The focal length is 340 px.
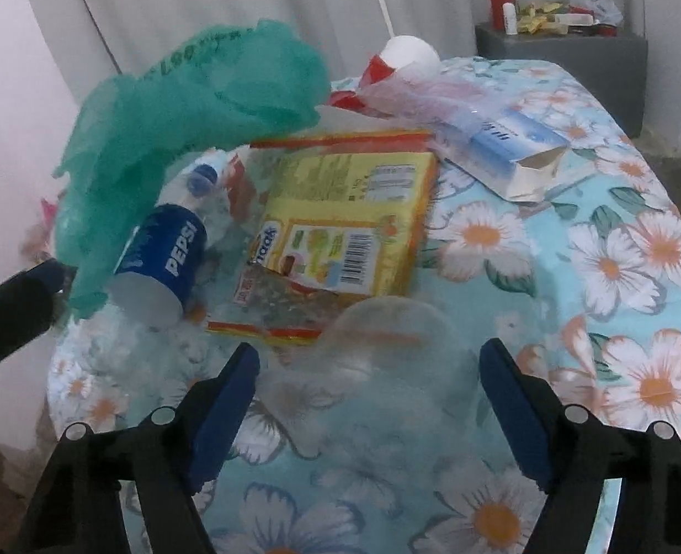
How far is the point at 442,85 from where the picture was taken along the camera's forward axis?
0.247m

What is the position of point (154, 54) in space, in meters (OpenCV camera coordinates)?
(-0.762, -0.856, 0.993)

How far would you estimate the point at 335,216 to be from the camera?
0.181m

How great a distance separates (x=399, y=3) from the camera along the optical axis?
82.2 cm

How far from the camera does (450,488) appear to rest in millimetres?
118

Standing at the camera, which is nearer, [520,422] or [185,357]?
[520,422]

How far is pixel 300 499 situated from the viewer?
13.1cm

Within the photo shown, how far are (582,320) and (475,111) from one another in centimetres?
16.0

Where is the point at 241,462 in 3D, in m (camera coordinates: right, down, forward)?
(-0.053, 0.096, 0.154)

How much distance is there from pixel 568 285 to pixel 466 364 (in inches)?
2.92

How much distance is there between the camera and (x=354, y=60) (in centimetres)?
100.3

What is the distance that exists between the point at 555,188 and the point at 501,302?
0.116 m

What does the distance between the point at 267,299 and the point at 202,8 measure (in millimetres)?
1274

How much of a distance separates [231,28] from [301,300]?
0.647 feet

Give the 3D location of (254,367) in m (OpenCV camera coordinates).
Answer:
(-0.029, 0.031, 0.111)

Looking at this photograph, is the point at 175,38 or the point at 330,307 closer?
the point at 330,307

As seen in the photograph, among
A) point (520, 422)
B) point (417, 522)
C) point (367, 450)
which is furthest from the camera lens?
point (367, 450)

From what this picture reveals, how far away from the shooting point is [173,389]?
0.662ft

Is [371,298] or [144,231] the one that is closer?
[371,298]

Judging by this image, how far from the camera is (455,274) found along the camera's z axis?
0.600 feet

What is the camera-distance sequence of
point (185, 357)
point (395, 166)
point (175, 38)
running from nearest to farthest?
point (395, 166)
point (185, 357)
point (175, 38)

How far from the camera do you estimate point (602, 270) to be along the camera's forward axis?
156 mm

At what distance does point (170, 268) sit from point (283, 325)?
9.8 cm
